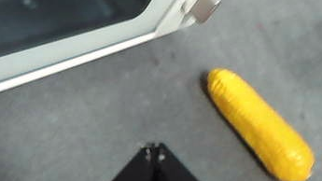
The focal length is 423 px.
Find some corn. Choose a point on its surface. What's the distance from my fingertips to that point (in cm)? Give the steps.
Where the fingertips would meet: pixel (157, 174), depth ≈ 12.3 cm
Corn: pixel (261, 123), depth ≈ 40.1 cm
Forward = object depth - fingertip depth = 40.1 - 12.3 = 27.8 cm
Right of the fingertips ≈ 9.9 cm
Down from the fingertips ≈ 1.9 cm
Distance = √(forward² + right² + down²) = √(27.8² + 9.9² + 1.9²) = 29.6 cm
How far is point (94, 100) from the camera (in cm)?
37.5
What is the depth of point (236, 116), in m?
0.409
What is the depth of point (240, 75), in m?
0.478
